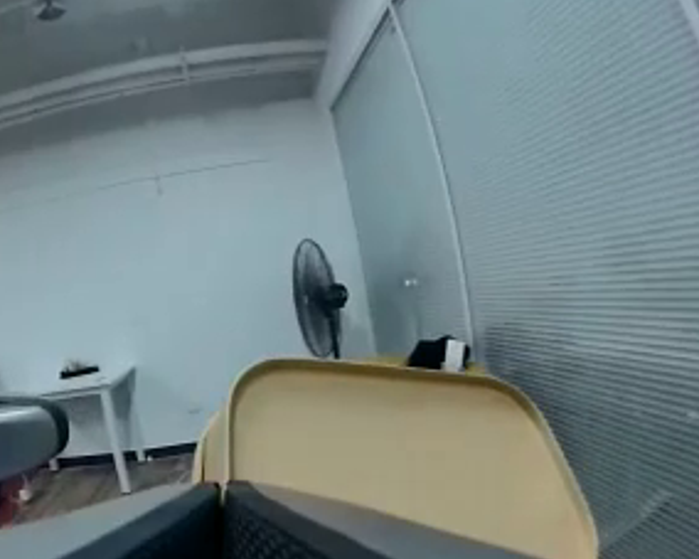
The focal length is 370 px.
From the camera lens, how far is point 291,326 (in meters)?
2.697

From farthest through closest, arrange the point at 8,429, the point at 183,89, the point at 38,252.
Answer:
the point at 183,89
the point at 38,252
the point at 8,429

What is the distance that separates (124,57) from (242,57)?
0.994 meters

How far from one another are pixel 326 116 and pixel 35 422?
294.1 cm

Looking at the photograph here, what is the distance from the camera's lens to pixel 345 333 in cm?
264.9

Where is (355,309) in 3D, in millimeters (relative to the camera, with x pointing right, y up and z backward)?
(47, -208, -2695)

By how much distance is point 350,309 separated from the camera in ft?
8.802

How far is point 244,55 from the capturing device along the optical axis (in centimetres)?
218.0

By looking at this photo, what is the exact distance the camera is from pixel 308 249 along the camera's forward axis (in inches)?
94.31

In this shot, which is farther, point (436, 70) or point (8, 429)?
point (436, 70)

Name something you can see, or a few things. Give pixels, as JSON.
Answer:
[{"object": "container", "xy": [429, 459]}]

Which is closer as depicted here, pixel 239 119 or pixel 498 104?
pixel 498 104

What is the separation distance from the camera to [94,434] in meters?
2.170

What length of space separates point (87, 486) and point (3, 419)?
8.779ft

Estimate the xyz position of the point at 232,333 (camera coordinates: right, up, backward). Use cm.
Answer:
(-82.6, -39.0, -255.9)

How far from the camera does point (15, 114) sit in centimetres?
173.8

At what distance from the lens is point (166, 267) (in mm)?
2434

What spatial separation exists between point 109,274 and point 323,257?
1.545m
